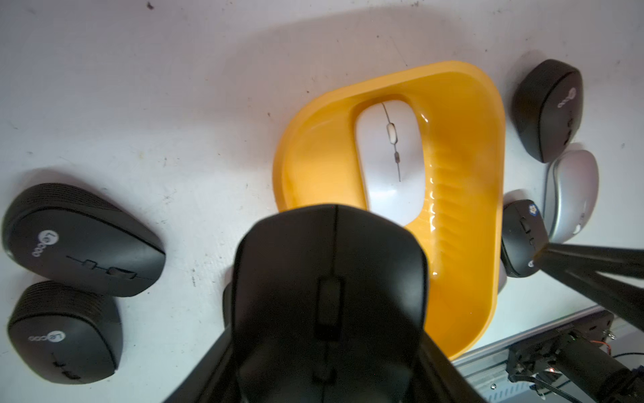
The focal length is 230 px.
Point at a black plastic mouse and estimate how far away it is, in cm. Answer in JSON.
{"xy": [548, 95], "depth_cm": 20.3}
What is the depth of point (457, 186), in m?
0.21
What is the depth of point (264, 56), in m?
0.17
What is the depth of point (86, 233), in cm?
15.2
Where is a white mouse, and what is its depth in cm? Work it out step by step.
Location: (387, 132)
Edges: (361, 169), (423, 158)
Size in pixels = sqrt((423 - 361)**2 + (169 - 158)**2) = 63 px
Real size ~ 5.4 cm
Depth = focal length * real size / size in pixels = 230 * 5.4 / 63 = 19.7 cm
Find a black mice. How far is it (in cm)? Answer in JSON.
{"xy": [70, 237], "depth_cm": 14.9}
